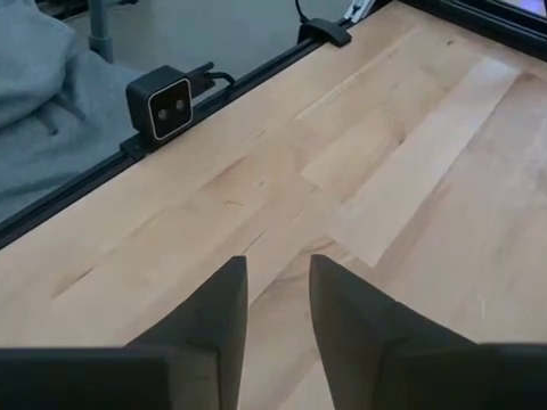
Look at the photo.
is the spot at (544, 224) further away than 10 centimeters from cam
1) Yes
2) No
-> 1
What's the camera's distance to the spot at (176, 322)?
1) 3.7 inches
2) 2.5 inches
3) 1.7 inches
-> 2
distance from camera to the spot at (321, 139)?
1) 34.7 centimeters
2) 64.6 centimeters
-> 1
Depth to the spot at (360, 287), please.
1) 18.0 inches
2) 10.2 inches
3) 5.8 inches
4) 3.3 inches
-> 4
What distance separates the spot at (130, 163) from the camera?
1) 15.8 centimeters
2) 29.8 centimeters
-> 2
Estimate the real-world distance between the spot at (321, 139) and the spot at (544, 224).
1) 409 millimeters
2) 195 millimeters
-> 2
